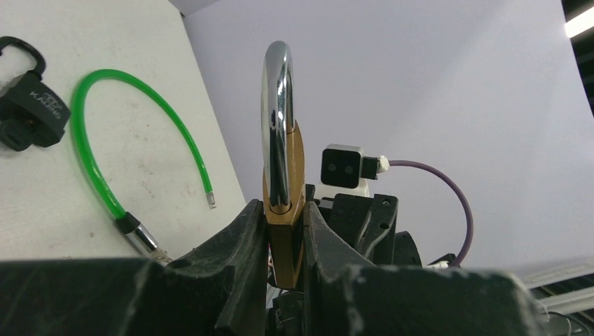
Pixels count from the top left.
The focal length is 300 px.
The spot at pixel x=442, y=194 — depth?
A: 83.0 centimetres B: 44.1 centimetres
A: 83.0 centimetres
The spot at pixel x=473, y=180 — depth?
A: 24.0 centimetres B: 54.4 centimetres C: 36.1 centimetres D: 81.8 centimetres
D: 81.8 centimetres
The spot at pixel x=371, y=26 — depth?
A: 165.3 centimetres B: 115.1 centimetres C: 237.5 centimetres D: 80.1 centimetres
D: 80.1 centimetres
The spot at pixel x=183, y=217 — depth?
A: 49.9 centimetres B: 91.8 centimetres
A: 49.9 centimetres
